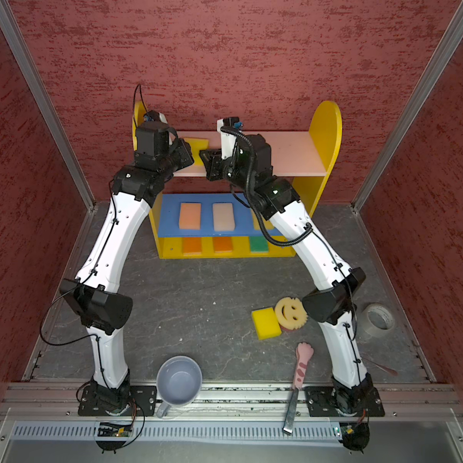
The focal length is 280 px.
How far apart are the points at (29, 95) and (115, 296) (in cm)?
77.2
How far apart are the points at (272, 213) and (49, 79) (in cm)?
82.6
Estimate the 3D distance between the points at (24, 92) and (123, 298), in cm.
74.8
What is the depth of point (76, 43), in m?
0.798
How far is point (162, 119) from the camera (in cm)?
66.7
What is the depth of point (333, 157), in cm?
71.4
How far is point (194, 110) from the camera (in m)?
0.936
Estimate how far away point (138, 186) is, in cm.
52.7
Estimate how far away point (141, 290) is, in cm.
96.8
